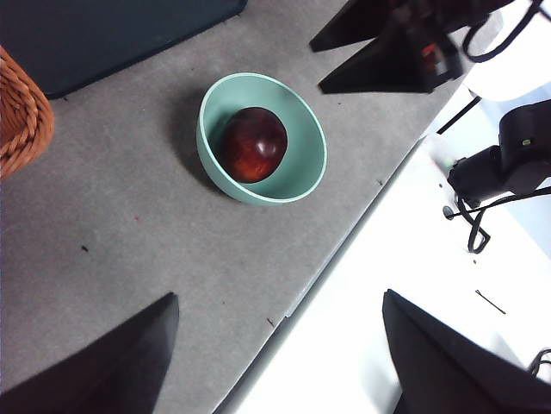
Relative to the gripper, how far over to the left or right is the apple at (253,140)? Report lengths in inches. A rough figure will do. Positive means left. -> 1
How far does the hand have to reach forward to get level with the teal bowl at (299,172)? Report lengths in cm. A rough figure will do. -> 25
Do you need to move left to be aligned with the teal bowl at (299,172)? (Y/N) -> N
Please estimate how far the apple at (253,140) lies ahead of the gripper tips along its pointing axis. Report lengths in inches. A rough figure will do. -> 8
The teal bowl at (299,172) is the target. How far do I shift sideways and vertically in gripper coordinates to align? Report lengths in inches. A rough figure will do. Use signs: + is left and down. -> -1, 1
